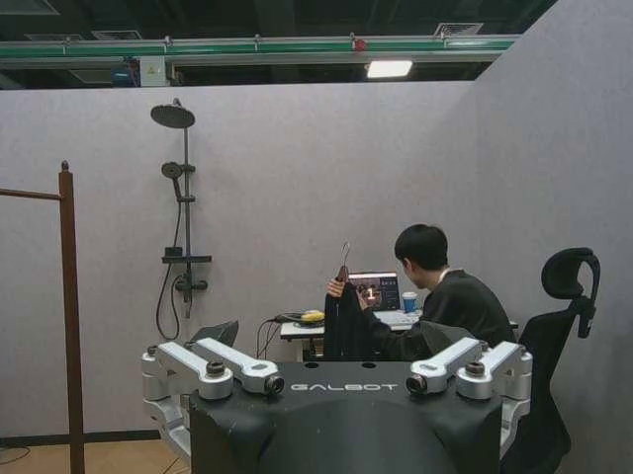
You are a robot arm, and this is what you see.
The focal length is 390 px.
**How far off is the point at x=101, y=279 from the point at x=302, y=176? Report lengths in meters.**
1.42m

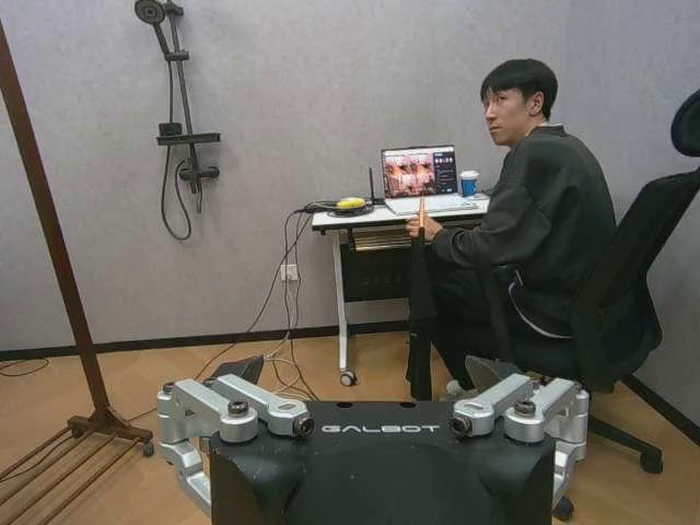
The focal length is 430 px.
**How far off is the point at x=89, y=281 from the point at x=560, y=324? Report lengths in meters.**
2.29m

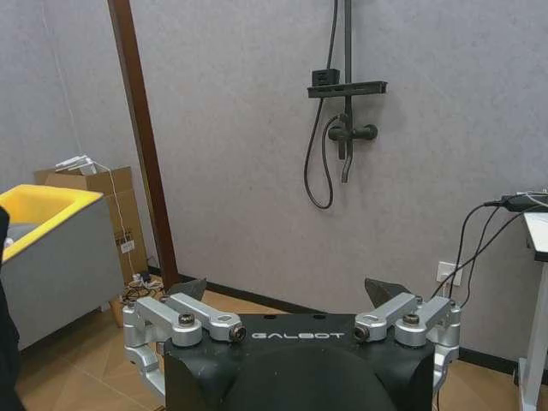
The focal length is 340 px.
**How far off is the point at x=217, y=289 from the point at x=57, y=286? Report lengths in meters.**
0.88m

